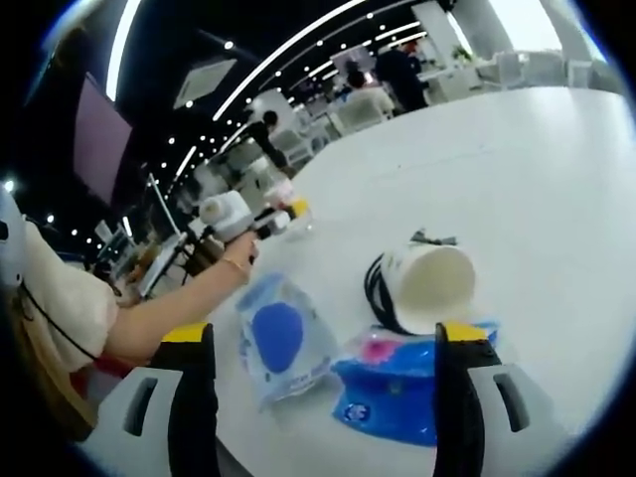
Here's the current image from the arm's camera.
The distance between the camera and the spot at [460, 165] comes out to 0.31 metres.
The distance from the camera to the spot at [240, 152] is 4.44 metres.
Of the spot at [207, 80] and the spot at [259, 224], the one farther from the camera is the spot at [207, 80].
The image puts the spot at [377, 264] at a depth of 0.25 metres.
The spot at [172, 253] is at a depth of 0.56 metres.
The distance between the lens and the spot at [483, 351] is 0.06 metres.
